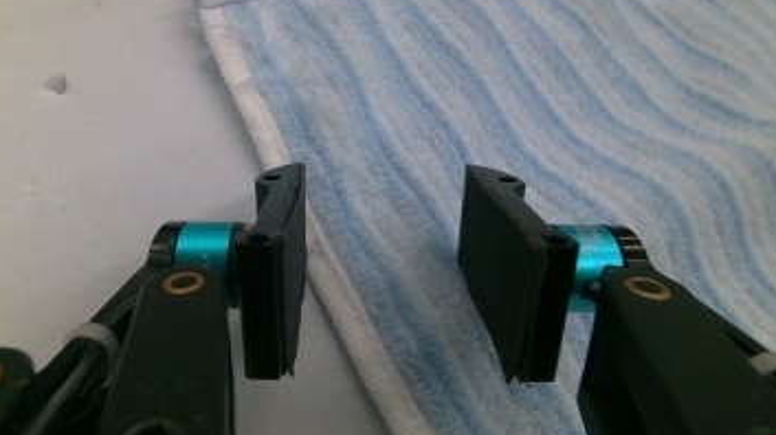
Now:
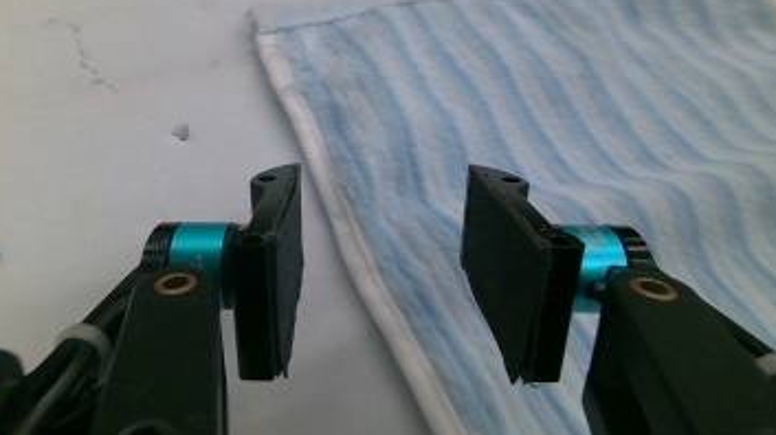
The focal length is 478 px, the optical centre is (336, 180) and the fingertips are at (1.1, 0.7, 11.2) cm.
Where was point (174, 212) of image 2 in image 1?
[49, 177]
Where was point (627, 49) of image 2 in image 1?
[635, 6]
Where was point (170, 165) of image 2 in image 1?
[43, 124]
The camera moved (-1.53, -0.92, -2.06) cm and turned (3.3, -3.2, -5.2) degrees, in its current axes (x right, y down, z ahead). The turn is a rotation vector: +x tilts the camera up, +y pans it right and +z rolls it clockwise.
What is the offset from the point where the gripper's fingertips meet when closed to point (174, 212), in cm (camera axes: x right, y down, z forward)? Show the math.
Same point in image 1: (49, 177)
Lens distortion: small
Without the rotation = (49, 177) rotated by (-3.3, 3.2, 5.2) degrees = (84, 180)
Shift in x = 84 - 174 = -90 px
Pixels from centre = 84 - 336 = -252 px
Depth = (focal length * move right - pixels from centre * move ahead) / shift = (478 * (-1.53) - (-252) * (-2.06)) / (-90) = (-731.34 - 519.12) / (-90) = -1250.46 / (-90) = 13.9 cm
Right of the camera = (x - centre x) * depth / focal length = (174 - 336) * 13.9 / 478 = -4.7 cm
Down from the camera = (y - centre y) * depth / focal length = (212 - 180) * 13.9 / 478 = 0.9 cm
Offset = (right, down, depth) - fingertips = (-4.7, 0.9, 13.9) - (1.1, 0.7, 11.2) = (-5.8, 0.2, 2.7) cm
Between the fingers? no
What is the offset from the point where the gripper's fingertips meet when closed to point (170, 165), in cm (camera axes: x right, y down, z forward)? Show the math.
Same point in image 1: (43, 124)
Lens distortion: small
Without the rotation = (43, 124) rotated by (-3.3, 3.2, 5.2) degrees = (85, 129)
Shift in x = 85 - 170 = -85 px
Pixels from centre = 85 - 336 = -251 px
Depth = (focal length * move right - pixels from centre * move ahead) / shift = (478 * (-1.53) - (-251) * (-2.06)) / (-85) = (-731.34 - 517.06) / (-85) = -1248.4 / (-85) = 14.7 cm
Right of the camera = (x - centre x) * depth / focal length = (170 - 336) * 14.7 / 478 = -5.1 cm
Down from the camera = (y - centre y) * depth / focal length = (165 - 180) * 14.7 / 478 = -0.5 cm
Offset = (right, down, depth) - fingertips = (-5.1, -0.5, 14.7) - (1.1, 0.7, 11.2) = (-6.2, -1.2, 3.5) cm
Between the fingers? no
